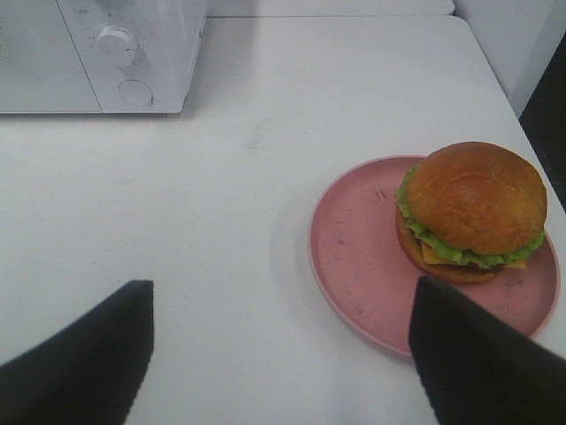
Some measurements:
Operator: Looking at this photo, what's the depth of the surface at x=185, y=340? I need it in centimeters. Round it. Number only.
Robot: 36
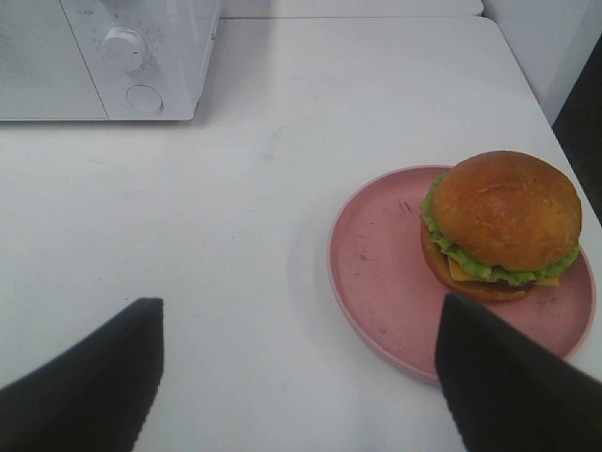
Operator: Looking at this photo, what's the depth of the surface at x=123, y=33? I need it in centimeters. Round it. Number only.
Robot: 43
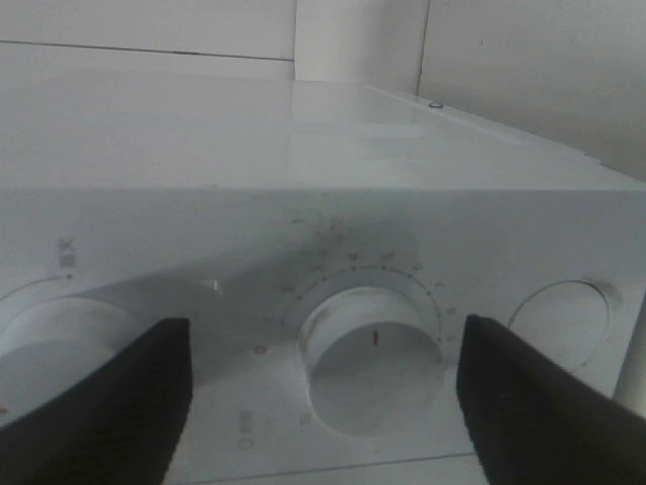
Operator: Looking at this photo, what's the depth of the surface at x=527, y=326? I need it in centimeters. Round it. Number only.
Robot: 15
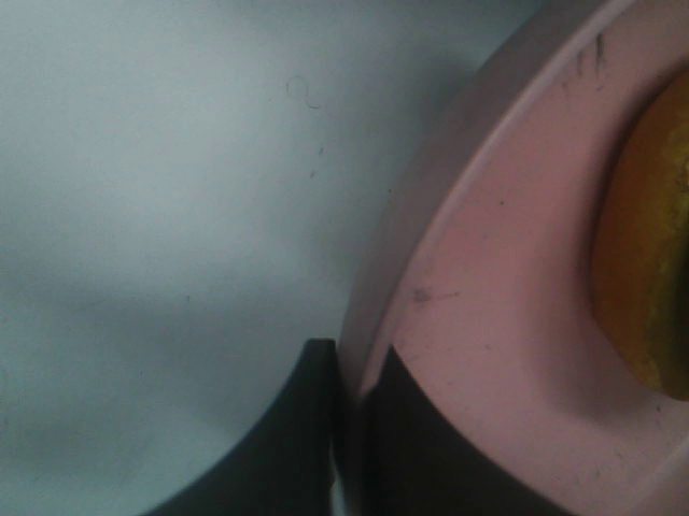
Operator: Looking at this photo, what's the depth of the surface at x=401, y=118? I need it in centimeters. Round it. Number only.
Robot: 24
